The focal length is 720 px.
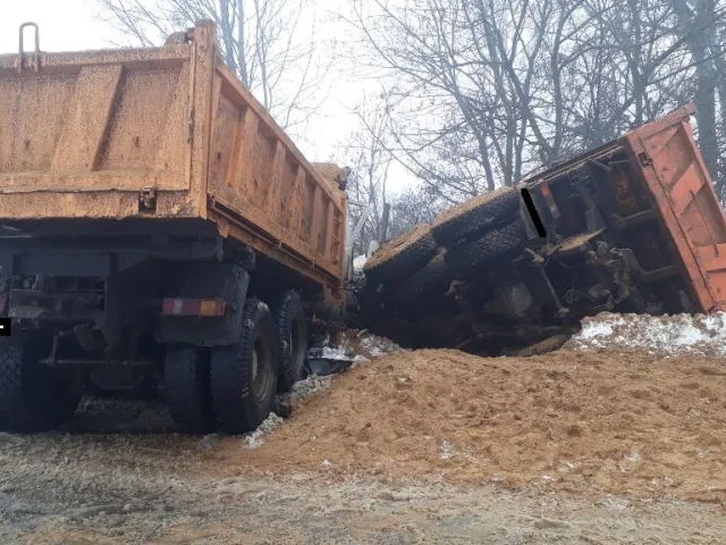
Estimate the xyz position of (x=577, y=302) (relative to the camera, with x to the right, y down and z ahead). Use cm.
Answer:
(218, 31, 745)

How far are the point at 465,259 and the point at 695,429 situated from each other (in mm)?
3161

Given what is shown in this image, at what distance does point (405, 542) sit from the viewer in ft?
10.1

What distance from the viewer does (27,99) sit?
14.4 ft

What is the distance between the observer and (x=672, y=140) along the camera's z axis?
7.60m

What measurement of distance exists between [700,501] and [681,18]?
38.8ft

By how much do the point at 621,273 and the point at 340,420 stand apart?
11.5ft

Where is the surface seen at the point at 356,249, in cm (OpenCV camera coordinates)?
(-10, -35, 1098)

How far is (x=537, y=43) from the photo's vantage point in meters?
14.0

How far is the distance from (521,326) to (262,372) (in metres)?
3.30

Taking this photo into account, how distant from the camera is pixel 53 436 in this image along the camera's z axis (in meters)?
5.37

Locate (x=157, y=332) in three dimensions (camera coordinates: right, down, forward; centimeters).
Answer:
(-139, 40, 484)

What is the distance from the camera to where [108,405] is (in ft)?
21.2

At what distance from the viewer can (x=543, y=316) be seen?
7.67 meters

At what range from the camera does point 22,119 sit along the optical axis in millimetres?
4373

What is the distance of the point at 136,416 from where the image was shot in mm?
6125

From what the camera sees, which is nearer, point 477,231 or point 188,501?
point 188,501

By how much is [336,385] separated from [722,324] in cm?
344

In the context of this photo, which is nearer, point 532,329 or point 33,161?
point 33,161

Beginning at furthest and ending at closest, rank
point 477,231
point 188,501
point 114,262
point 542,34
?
point 542,34, point 477,231, point 114,262, point 188,501

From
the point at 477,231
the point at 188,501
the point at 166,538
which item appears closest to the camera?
the point at 166,538

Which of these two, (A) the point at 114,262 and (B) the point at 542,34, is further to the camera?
(B) the point at 542,34

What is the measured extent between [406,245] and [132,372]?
3.54 m
